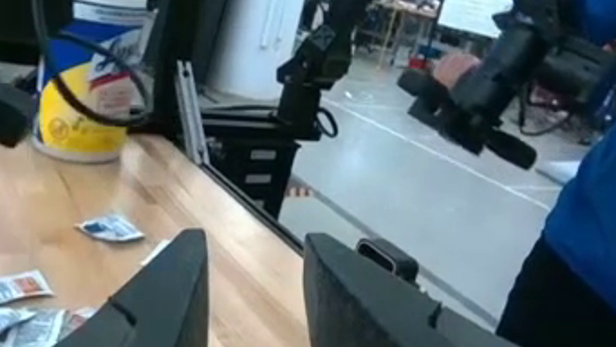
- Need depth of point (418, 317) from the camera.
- About 7.6 centimetres.
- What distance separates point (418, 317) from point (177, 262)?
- About 3.6 centimetres.
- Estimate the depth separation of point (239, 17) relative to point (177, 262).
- About 366.1 centimetres.
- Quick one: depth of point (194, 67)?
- About 76.1 centimetres.
